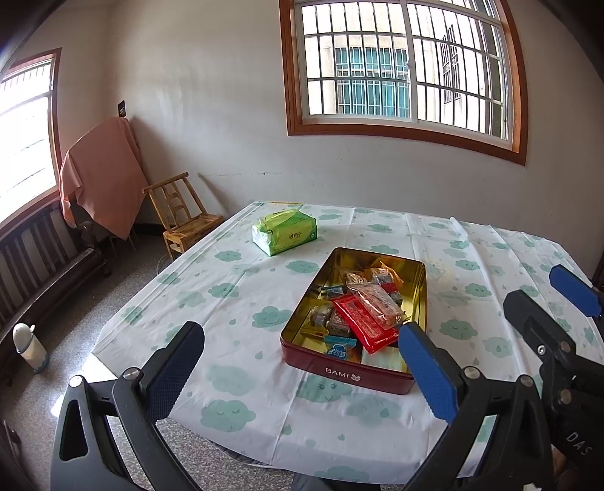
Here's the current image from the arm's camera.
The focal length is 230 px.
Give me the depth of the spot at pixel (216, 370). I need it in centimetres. approx. 27.8 cm
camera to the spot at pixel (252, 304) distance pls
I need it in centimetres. approx. 39.2 cm
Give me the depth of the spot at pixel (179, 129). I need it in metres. approx. 1.483 m
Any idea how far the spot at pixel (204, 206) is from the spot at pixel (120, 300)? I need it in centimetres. approx. 101.9 cm
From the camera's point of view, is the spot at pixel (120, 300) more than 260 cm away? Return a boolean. false
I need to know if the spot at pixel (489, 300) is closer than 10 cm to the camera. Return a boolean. false
